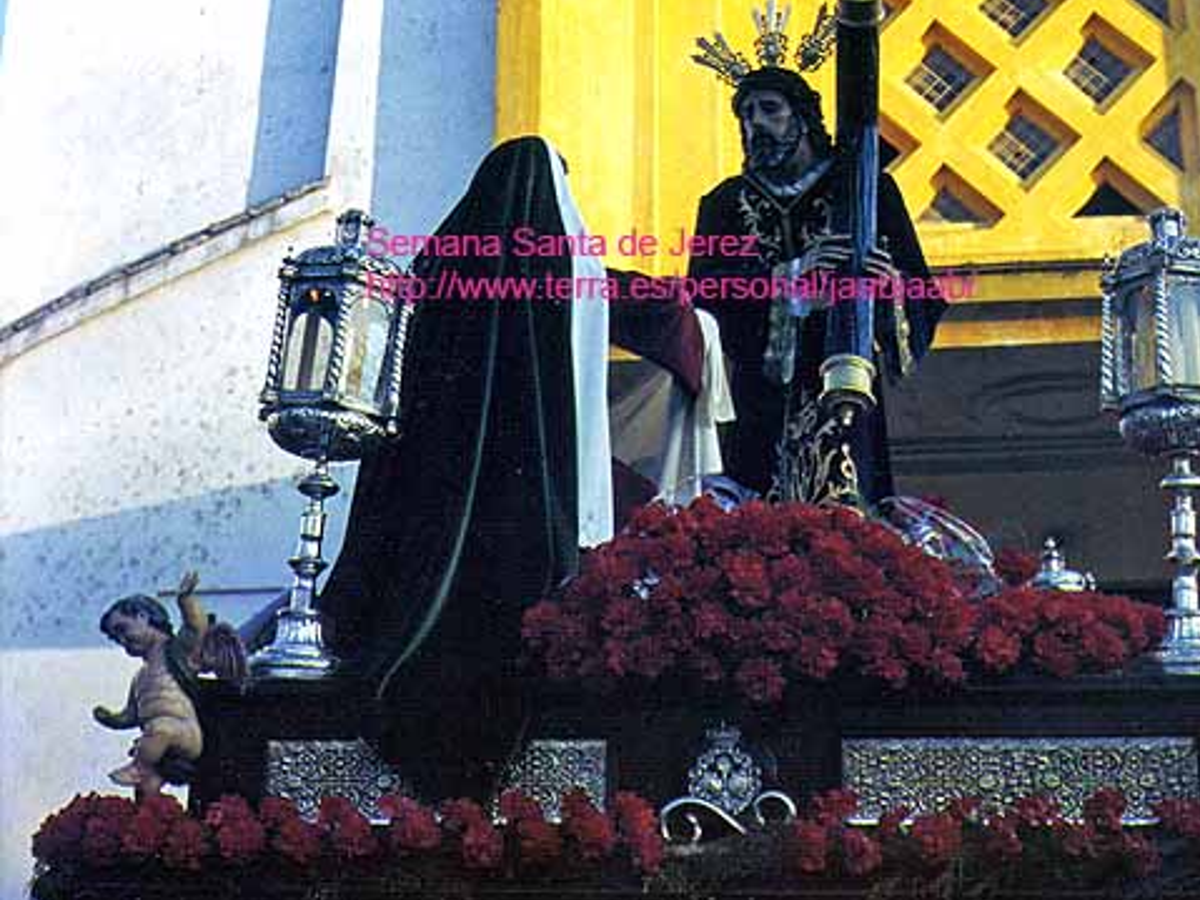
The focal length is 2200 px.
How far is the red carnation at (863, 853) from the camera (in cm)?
491.4
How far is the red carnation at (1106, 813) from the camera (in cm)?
499.6
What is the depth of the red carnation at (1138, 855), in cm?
489.1
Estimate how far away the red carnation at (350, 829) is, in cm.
507.8
